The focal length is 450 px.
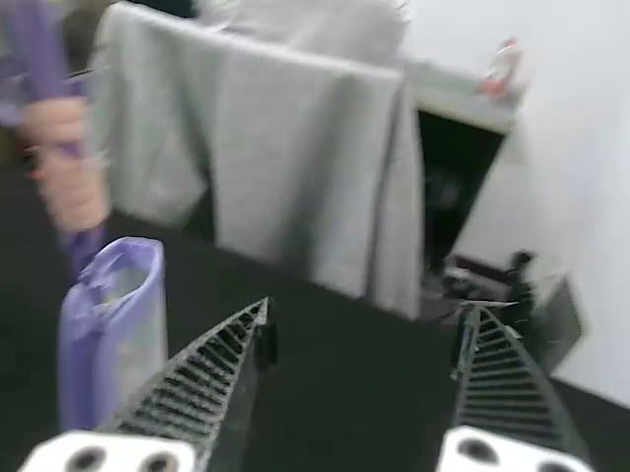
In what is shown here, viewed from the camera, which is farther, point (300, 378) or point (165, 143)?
point (165, 143)

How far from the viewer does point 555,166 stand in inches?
58.71

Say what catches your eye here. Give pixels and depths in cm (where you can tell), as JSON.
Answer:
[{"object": "pouch", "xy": [104, 325]}, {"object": "desk", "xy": [346, 325], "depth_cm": 51.3}, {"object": "grey cloth", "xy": [285, 147], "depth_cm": 63.5}, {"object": "pink charm", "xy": [68, 172]}]

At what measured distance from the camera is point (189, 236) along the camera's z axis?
1.983 ft

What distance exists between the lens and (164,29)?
2.001 feet

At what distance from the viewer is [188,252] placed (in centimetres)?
57.5

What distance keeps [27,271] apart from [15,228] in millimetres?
87

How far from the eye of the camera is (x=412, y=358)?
0.492 m

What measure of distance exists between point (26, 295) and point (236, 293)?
0.728ft

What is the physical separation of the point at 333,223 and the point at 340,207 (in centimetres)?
2.7

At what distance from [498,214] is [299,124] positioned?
53.01 inches

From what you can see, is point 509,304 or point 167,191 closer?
point 167,191

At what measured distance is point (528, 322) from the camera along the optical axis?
4.450ft

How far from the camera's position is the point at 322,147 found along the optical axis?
25.08 inches

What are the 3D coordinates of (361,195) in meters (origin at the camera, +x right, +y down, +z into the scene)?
(0.079, -0.055, 0.671)

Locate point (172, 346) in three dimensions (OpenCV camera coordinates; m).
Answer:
(-0.138, 0.117, 0.453)

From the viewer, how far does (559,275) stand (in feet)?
4.321

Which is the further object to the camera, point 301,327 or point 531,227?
point 531,227
